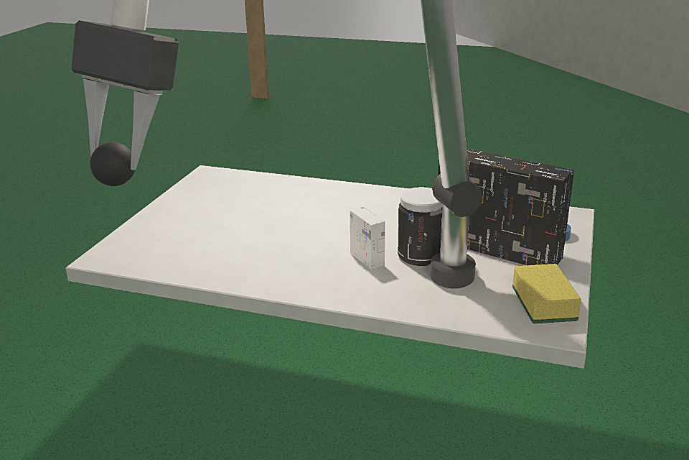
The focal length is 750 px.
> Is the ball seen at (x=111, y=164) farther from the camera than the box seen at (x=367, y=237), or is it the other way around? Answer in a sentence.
Comparing the ball seen at (x=111, y=164) with the box seen at (x=367, y=237), the object at greater depth is the box.
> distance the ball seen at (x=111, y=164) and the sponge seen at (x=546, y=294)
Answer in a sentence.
The ball seen at (x=111, y=164) and the sponge seen at (x=546, y=294) sit about 2.1 ft from each other.
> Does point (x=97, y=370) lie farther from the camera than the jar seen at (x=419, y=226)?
Yes.
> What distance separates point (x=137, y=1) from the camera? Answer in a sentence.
Point (x=137, y=1) has a depth from the camera of 2.9 ft.
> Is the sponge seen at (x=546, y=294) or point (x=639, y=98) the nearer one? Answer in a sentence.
Of the sponge seen at (x=546, y=294) and point (x=639, y=98), the lower depth value goes to the sponge seen at (x=546, y=294).
